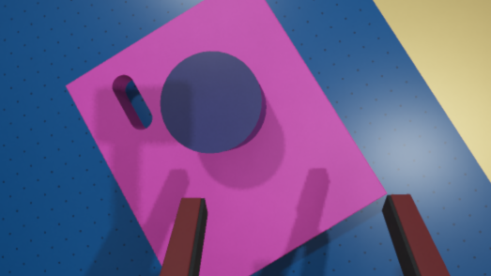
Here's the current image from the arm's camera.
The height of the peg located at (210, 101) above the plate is 0.03 m.
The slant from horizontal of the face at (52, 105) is 0°.
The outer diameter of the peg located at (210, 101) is 0.05 m.
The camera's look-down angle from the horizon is 82°.
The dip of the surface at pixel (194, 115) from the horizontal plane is 0°.
